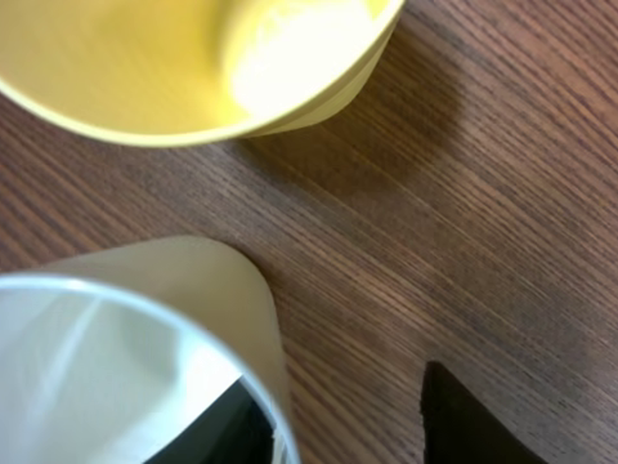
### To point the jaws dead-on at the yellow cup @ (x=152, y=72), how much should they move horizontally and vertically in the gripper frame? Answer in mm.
Left 49 millimetres / up 63 millimetres

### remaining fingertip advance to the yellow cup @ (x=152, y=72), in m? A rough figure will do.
0.04 metres

